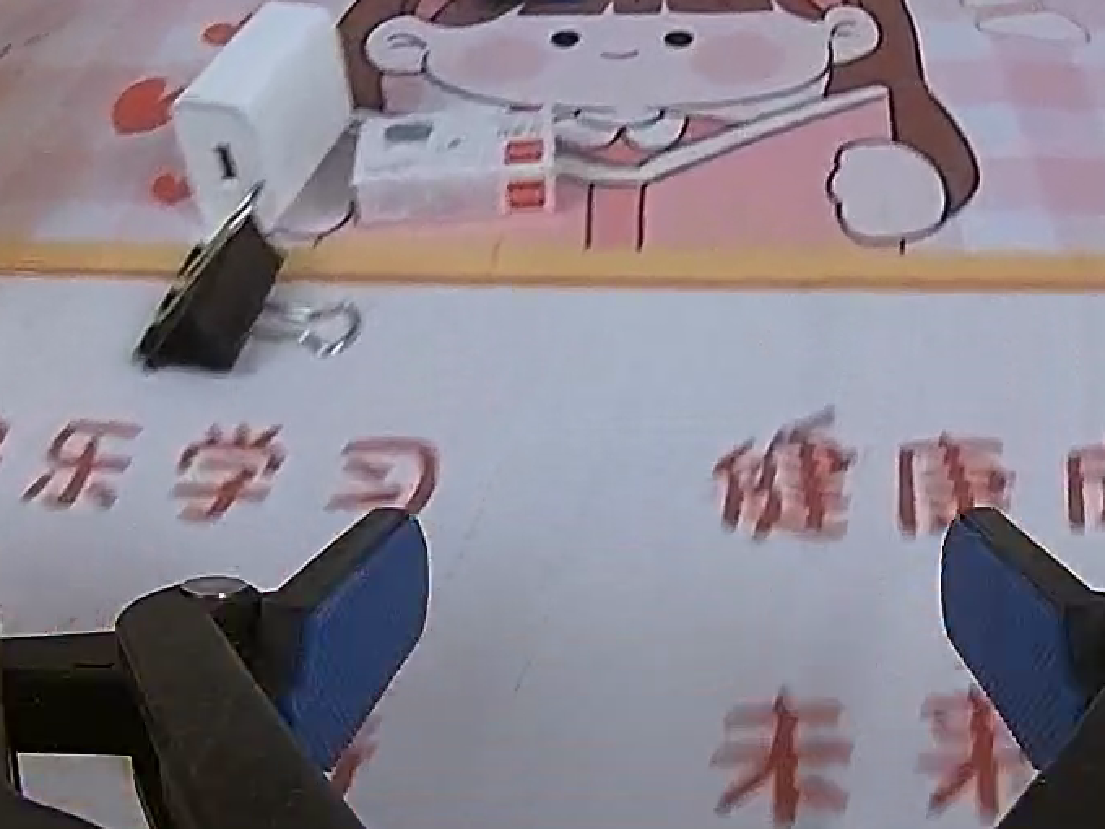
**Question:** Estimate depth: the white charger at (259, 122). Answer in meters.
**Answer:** The camera is separated from the white charger at (259, 122) by 0.296 m.

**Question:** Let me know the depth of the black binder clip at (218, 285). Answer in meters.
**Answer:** In camera coordinates, the black binder clip at (218, 285) has a depth of 0.278 m.

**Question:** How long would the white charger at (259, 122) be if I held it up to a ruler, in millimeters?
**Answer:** At its longest, the white charger at (259, 122) measures roughly 65 mm.

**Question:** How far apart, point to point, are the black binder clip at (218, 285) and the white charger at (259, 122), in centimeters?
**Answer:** The Euclidean distance from the black binder clip at (218, 285) to the white charger at (259, 122) measures 4.5 cm.

